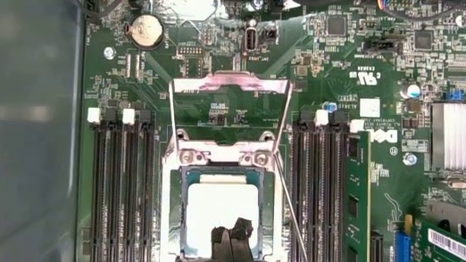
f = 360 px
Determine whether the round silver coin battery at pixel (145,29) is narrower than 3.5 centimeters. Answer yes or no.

Yes

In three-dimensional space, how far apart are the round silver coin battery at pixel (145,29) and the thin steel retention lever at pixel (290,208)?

approx 14.5 centimeters

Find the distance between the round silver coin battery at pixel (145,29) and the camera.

22.3 centimeters from the camera.

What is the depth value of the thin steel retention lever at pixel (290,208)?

Estimated at 22.2 centimeters.

